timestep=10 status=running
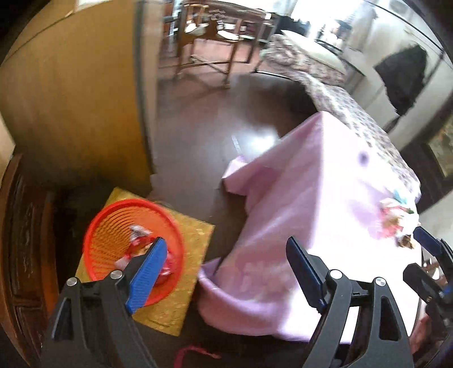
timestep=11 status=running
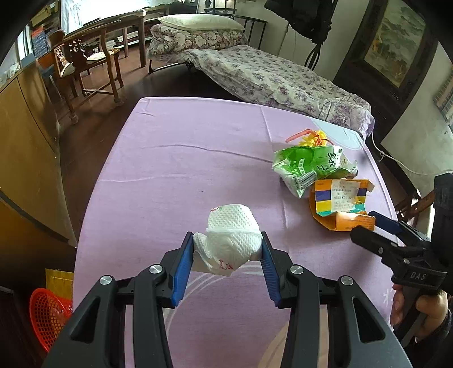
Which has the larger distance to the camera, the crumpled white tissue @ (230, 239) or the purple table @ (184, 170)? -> purple table
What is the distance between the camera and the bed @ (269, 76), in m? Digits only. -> 0.711
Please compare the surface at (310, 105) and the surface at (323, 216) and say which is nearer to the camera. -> surface at (323, 216)
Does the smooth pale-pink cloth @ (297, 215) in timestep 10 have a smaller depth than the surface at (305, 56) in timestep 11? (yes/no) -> Yes.
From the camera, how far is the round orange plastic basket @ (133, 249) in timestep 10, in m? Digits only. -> 0.377
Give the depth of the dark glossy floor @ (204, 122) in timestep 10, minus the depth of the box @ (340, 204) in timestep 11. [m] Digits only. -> 0.803
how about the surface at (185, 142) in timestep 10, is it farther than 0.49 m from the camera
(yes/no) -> Yes.
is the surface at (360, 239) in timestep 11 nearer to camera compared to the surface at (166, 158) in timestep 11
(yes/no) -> Yes.
